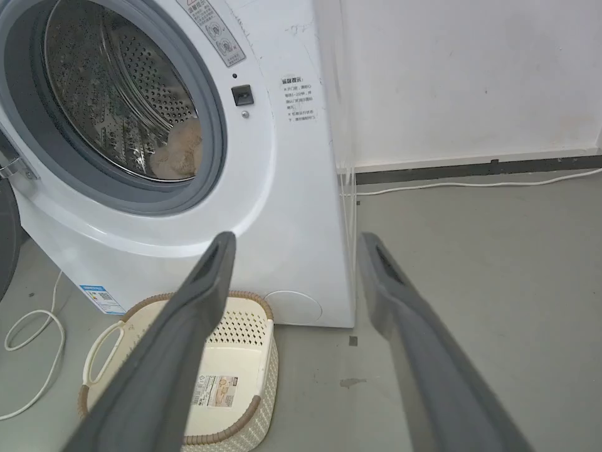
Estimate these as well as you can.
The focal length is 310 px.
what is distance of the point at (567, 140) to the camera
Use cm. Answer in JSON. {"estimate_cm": 82.2}
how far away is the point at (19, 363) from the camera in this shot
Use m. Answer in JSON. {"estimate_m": 0.700}
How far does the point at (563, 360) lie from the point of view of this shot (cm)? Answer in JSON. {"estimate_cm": 52.0}
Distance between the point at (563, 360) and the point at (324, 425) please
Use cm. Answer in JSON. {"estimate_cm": 41.6}
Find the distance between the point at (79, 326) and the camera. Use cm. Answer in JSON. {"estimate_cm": 76.4}
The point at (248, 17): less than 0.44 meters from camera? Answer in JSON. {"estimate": true}
